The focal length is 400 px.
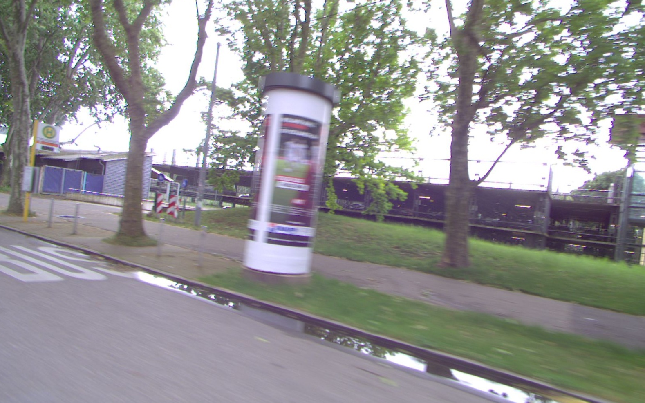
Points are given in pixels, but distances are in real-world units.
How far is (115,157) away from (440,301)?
121 ft

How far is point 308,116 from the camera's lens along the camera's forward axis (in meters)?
8.26

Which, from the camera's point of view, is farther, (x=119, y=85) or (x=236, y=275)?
(x=119, y=85)

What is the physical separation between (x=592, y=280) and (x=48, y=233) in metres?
17.0

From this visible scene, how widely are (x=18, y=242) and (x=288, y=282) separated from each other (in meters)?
7.16

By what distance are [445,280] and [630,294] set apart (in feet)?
17.5

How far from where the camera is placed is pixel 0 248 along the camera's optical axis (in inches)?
355

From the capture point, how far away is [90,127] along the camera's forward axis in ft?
129

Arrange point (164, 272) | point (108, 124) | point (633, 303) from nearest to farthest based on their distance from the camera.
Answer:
point (164, 272)
point (633, 303)
point (108, 124)

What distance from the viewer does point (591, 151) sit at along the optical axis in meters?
15.8

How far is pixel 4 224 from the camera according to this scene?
13.4m

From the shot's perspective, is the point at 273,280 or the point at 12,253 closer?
the point at 273,280

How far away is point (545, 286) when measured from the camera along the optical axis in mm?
11424

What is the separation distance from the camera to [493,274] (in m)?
12.4

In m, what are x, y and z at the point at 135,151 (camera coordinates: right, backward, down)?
(-5.39, -12.03, -1.38)

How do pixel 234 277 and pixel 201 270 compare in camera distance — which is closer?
pixel 234 277

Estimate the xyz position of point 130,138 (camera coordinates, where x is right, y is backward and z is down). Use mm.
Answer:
(-5588, -12167, -1756)

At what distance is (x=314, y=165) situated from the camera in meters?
8.43

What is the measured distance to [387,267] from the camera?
41.8 feet

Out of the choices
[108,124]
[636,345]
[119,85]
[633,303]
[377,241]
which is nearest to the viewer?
[636,345]

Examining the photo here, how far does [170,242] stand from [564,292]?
1218 cm

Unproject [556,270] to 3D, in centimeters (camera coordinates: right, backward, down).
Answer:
(826, -1373, 235)

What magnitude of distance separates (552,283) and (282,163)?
9.15 meters
